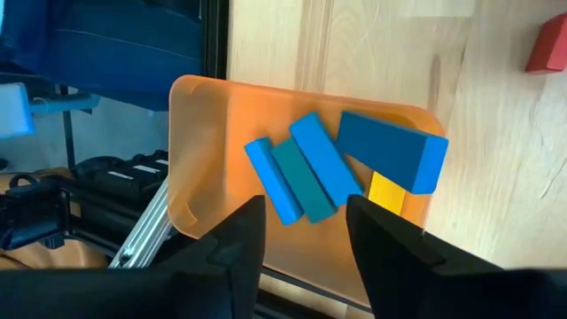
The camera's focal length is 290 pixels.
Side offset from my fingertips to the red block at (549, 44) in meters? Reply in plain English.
Estimate: 0.134 meters to the right.
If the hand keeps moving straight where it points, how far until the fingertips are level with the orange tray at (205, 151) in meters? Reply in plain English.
Around 0.154 meters to go.
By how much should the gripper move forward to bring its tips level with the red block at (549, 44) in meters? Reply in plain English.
The red block at (549, 44): 0.072 meters.
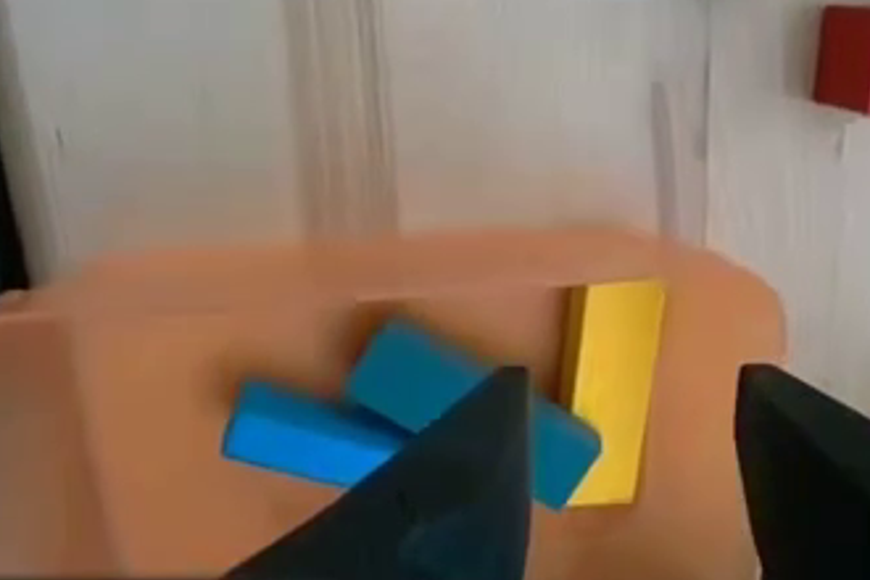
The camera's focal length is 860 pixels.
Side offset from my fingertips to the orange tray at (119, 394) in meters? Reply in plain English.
Estimate: 0.135 meters to the left.
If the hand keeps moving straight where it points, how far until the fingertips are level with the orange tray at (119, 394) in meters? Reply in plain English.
Around 0.114 meters to go.
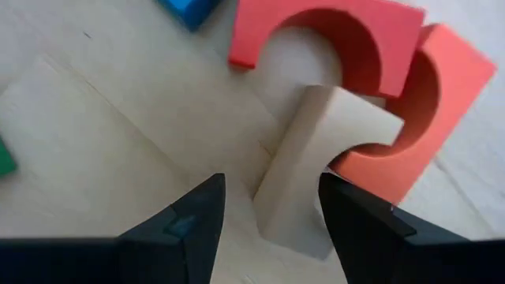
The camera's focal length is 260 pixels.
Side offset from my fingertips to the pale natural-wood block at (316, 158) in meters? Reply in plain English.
Estimate: 0.013 meters to the right.
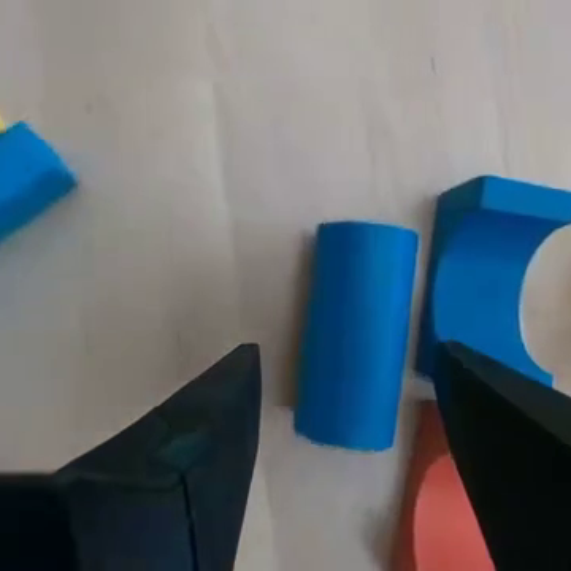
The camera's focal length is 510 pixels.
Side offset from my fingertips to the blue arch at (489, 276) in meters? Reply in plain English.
Estimate: 0.050 meters to the right.
